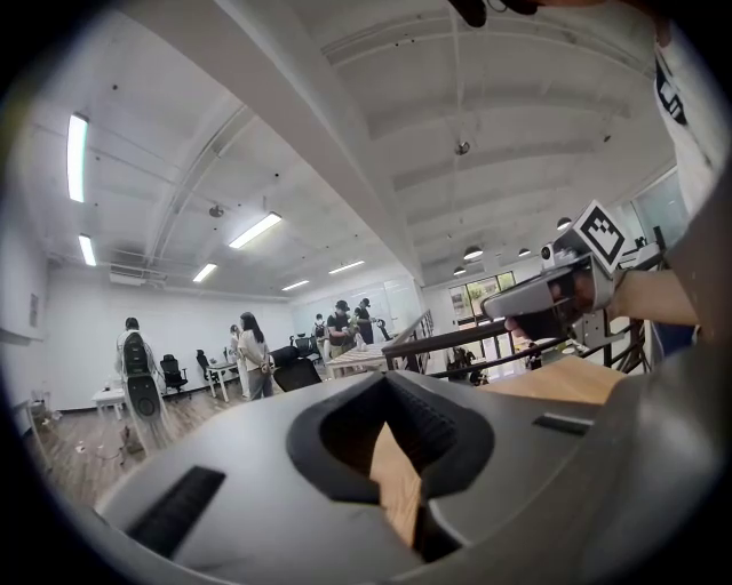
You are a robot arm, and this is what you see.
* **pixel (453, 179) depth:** 3.14 m
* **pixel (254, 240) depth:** 3.66 m
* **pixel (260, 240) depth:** 3.75 m
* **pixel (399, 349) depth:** 1.05 m
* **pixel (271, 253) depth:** 4.48 m
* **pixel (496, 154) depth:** 2.44 m
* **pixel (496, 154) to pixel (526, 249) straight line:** 4.87 m
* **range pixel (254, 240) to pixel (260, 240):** 0.14 m
